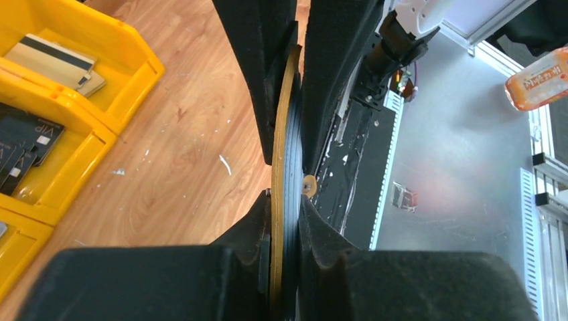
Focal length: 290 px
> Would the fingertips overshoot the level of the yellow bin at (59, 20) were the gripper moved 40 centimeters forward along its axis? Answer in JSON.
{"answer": true}
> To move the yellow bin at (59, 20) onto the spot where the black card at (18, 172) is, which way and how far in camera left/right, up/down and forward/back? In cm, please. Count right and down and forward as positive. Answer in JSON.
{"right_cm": -0.7, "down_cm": 19.6, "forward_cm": -5.0}
